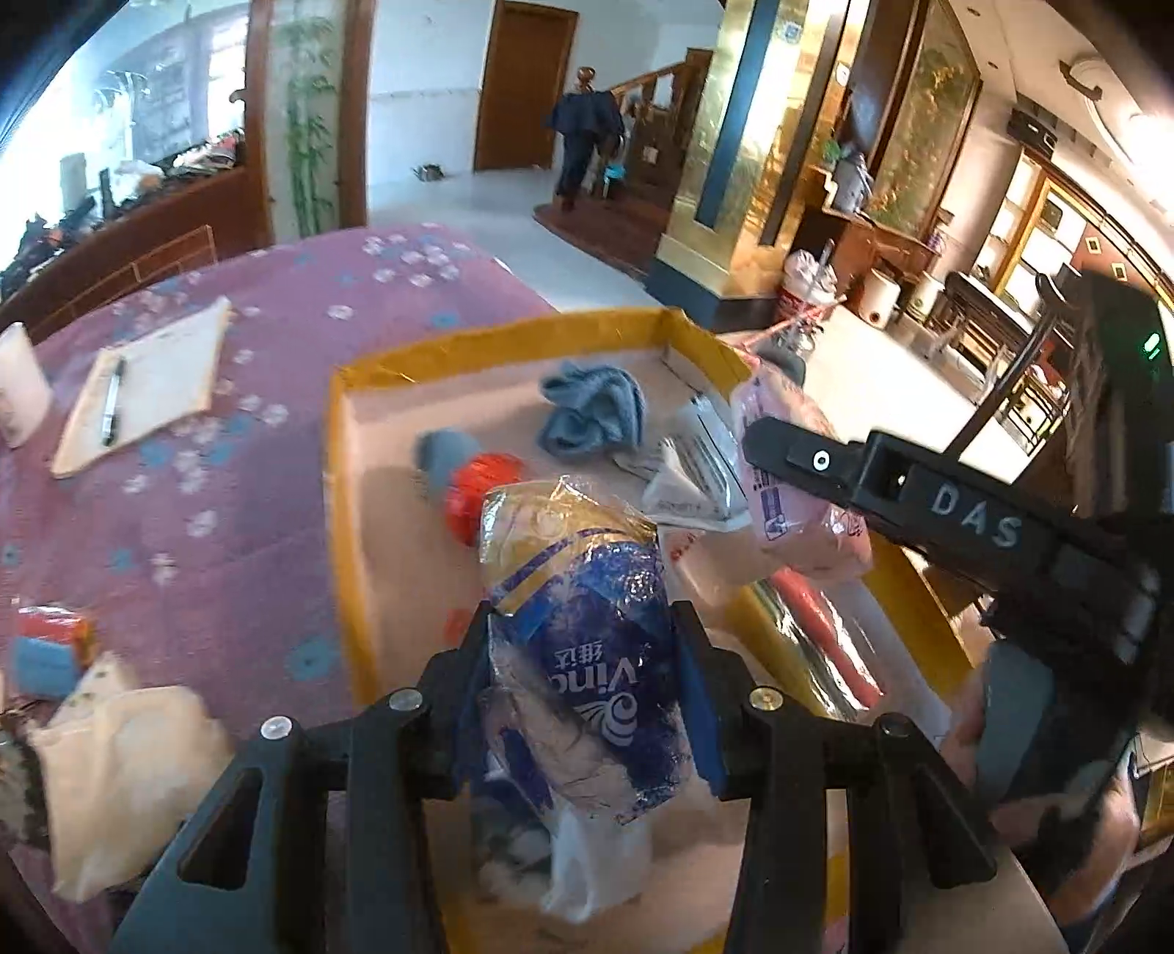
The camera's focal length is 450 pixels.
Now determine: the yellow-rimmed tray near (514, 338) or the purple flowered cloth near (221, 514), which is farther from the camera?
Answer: The yellow-rimmed tray.
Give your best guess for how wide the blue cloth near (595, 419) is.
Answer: 5.2 cm.
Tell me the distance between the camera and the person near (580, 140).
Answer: 219.9 cm.
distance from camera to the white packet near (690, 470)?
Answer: 22.7 cm.
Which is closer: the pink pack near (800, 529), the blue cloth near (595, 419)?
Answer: The pink pack.
